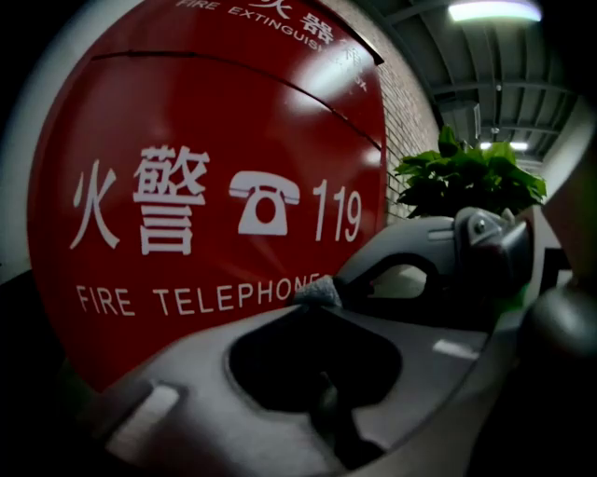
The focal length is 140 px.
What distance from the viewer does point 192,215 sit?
65 mm

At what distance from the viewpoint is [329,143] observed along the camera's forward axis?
10.8cm

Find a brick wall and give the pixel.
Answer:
(405, 102)

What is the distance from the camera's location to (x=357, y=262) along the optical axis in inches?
3.91

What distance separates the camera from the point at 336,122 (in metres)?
0.108

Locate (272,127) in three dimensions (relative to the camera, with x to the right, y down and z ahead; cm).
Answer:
(-2.1, -7.5, 8.0)

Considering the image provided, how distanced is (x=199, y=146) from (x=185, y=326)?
0.132 m

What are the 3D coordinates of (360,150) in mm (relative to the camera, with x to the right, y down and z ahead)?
(61, -93, 130)

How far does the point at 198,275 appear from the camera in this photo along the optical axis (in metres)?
0.070

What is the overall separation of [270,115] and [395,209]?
0.710 metres

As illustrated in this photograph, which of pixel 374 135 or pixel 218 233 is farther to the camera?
pixel 374 135

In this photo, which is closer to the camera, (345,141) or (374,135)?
(345,141)

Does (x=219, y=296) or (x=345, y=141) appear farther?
(x=345, y=141)

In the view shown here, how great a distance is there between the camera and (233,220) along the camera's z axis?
3.09 inches

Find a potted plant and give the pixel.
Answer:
[466,183]

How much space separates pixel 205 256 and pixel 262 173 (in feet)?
0.201

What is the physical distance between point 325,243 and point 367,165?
103 millimetres

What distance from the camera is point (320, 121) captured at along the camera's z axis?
0.326ft

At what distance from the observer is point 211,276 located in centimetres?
7.5

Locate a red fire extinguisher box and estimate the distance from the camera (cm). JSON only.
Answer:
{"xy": [215, 169], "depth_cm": 6.8}
